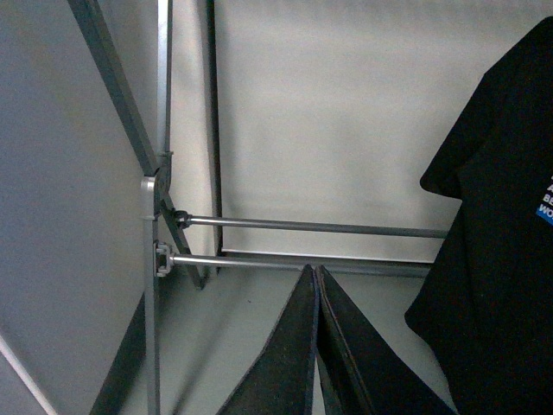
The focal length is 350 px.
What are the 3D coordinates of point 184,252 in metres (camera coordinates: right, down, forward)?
(-0.307, 0.132, 1.154)

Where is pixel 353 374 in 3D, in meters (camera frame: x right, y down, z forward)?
(0.015, 0.030, 0.064)

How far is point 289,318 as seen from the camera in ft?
0.248

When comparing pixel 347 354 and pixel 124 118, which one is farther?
pixel 124 118

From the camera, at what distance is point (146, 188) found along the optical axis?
82.0 cm

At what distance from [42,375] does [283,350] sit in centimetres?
91.4

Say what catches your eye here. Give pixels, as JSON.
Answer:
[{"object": "shirt", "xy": [501, 260]}]

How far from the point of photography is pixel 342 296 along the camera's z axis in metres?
0.085

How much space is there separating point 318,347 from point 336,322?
0.047ft

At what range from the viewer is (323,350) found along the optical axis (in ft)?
0.273

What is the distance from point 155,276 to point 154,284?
2.3 centimetres

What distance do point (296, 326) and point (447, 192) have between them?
748 mm

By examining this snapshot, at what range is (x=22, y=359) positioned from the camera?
679 millimetres

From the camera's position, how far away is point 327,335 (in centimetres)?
7.9

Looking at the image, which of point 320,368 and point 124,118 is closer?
point 320,368

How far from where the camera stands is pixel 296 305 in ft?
0.262

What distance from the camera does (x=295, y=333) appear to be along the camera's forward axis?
0.235 ft
